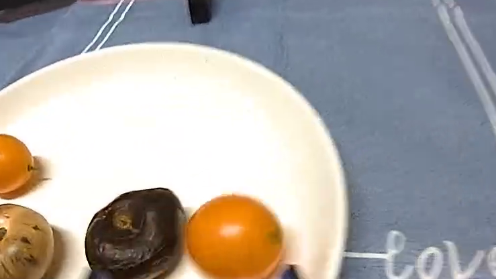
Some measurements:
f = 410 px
(1) Which is nearer to the camera, would you say: the round fruit at (x=231, y=237) or the white oval plate at (x=198, y=123)?
(A) the white oval plate
(B) the round fruit
Solution: B
(2) How far should the jaws open to grab the round fruit at (x=231, y=237)?
(A) 2.5 cm
(B) 3.9 cm
Solution: B
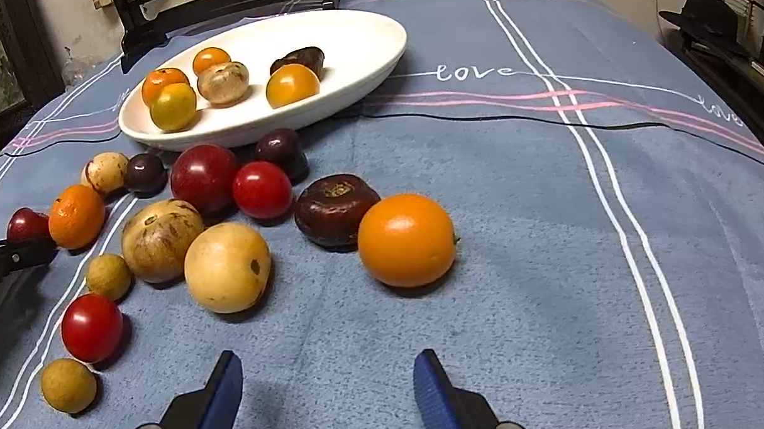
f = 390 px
(3) Which is nearer to the camera, would you say: the dark wrinkled fruit at (x=329, y=210) or the white oval plate at (x=365, y=45)?
(A) the dark wrinkled fruit
(B) the white oval plate
Solution: A
(4) How far should the jaws open to grab the orange at (x=406, y=240)?
(A) 3.7 cm
(B) 6.3 cm
(C) 2.2 cm
Solution: A
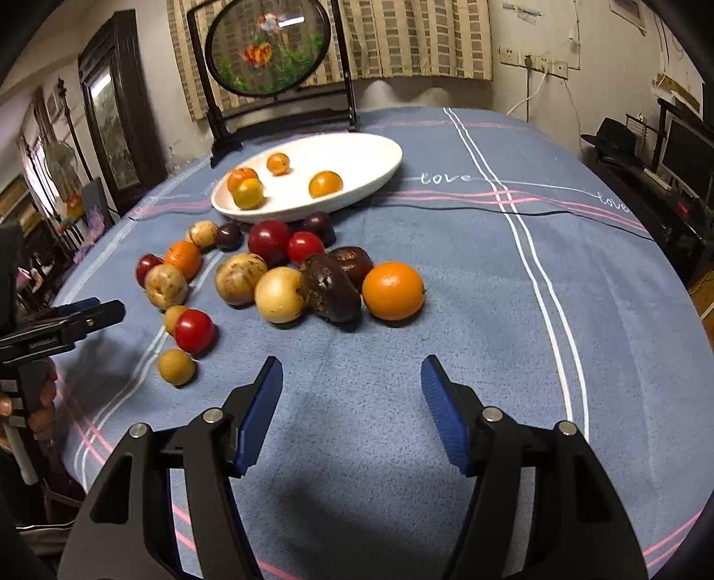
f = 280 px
(5) Which is nearer to the camera, would you say: the white oval dish at (x=365, y=159) or the smooth orange at (x=392, y=288)?
(A) the smooth orange
(B) the white oval dish
Solution: A
(6) How far should the jaws open to grab the smooth orange at (x=392, y=288)?
(A) 3.7 cm
(B) 2.4 cm
Solution: A
